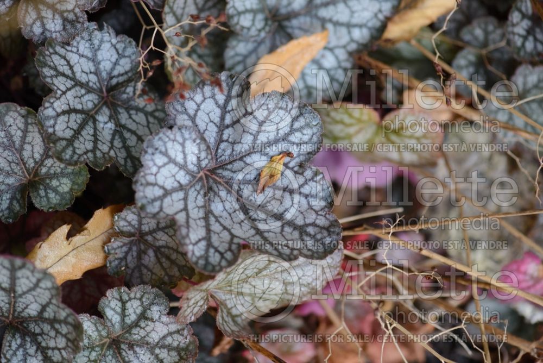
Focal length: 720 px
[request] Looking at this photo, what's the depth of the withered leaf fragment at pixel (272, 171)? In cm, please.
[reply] About 26.8 centimeters.
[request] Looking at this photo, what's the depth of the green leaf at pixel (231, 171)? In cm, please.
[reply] About 27.0 centimeters.
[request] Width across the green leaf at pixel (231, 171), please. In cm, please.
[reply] Roughly 7.7 centimeters.
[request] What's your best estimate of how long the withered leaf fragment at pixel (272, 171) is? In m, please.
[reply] Around 0.019 meters, longest side.
